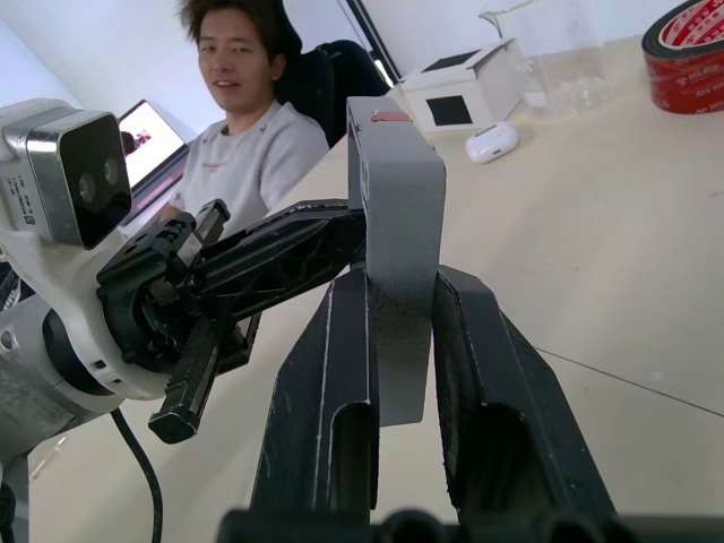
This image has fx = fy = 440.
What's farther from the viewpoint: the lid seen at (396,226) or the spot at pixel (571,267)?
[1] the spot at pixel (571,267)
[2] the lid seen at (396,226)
1

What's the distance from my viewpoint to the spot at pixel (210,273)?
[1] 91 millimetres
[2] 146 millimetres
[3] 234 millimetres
2

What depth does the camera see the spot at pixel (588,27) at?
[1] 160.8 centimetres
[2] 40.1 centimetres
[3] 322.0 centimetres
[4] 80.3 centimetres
2

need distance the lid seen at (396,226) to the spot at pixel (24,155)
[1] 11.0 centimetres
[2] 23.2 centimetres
1

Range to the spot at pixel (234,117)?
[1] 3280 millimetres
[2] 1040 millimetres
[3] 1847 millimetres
2

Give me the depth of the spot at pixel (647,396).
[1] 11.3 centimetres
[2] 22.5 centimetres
2

